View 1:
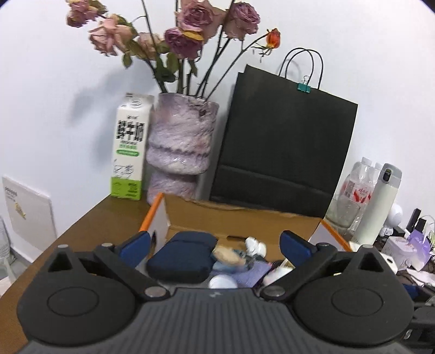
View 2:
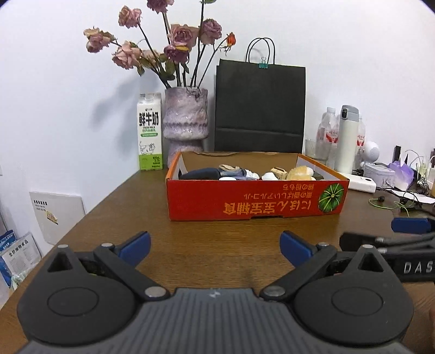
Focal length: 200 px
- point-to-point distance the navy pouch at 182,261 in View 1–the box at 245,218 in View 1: 0.184 m
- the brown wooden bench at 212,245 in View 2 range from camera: 0.265 m
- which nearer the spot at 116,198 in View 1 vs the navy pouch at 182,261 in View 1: the navy pouch at 182,261 in View 1
